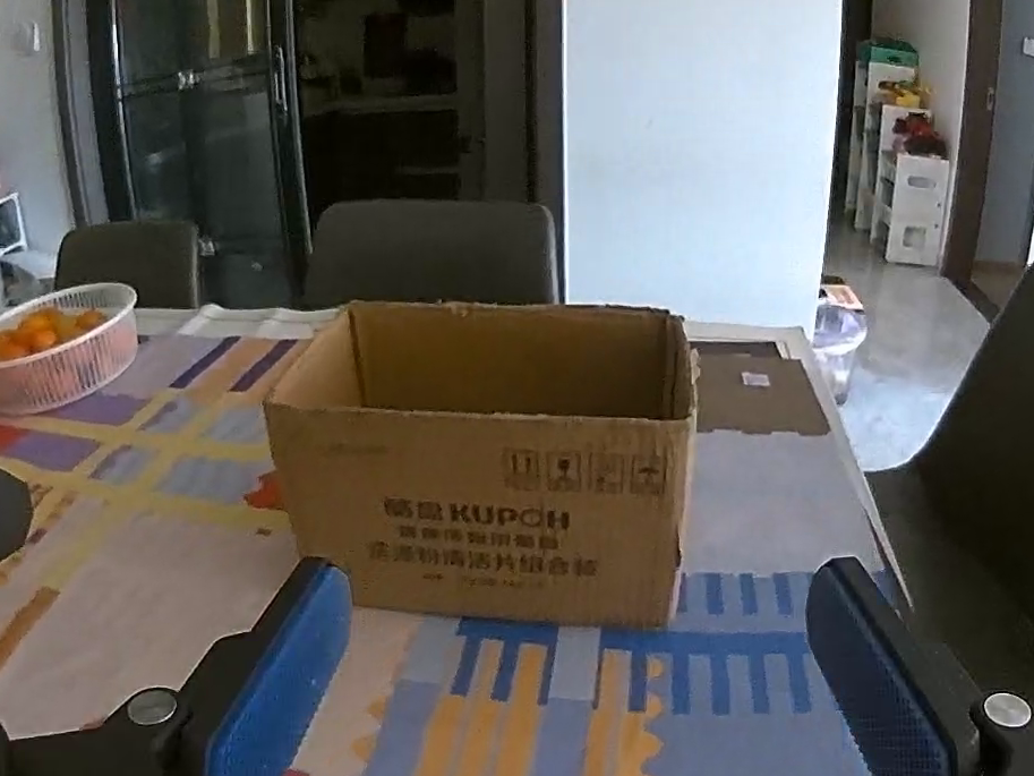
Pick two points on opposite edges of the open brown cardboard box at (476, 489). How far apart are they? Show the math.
Real span ≈ 20.6 cm
Edges: (471, 616), (485, 302)
Apparent span = sqrt((485 - 471)^2 + (616 - 302)^2) = 314 px
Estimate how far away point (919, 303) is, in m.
2.973
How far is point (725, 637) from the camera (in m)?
0.395
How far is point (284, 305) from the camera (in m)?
1.903
